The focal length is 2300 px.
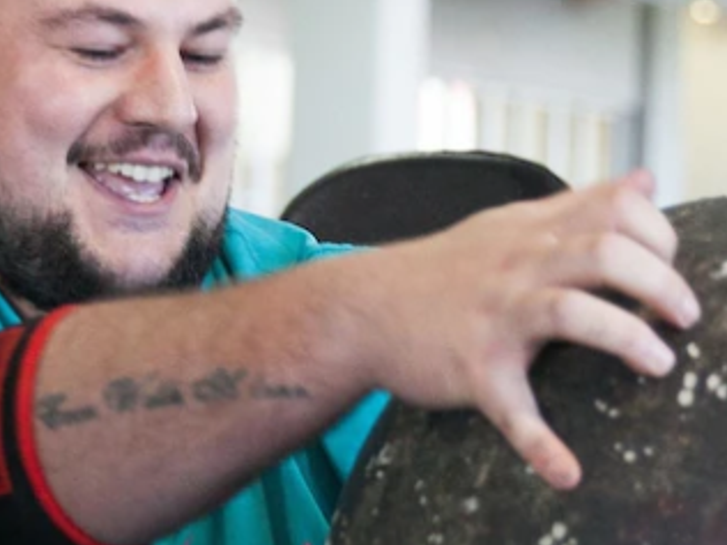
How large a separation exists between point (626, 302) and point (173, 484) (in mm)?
296

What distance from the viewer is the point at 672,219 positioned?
5.04 feet

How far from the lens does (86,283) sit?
2.15 m

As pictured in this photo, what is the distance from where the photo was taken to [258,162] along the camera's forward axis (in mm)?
16198

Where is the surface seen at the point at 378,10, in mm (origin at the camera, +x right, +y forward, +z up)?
(60, 9248, 1053)

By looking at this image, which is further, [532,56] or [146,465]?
[532,56]

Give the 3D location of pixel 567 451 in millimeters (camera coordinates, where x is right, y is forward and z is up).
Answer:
(118, 1334, -104)

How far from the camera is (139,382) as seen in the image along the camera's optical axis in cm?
139

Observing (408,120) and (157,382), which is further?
(408,120)

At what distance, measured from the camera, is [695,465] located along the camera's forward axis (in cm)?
134

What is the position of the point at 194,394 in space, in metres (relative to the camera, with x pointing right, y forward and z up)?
(-0.10, 1.37, -0.07)

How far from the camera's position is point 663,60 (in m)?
20.3

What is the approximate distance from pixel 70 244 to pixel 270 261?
307mm

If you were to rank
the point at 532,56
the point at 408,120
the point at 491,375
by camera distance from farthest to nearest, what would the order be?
the point at 532,56, the point at 408,120, the point at 491,375

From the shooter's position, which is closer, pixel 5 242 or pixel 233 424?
pixel 233 424

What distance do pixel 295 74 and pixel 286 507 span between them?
294 inches

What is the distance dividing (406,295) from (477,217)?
7 cm

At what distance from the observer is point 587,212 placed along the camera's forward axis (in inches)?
51.5

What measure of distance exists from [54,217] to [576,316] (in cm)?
92

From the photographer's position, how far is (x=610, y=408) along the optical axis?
1372mm

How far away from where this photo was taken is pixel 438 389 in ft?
4.34

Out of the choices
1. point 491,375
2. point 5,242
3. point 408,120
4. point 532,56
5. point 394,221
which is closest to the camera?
point 491,375

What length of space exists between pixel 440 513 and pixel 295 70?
810 cm
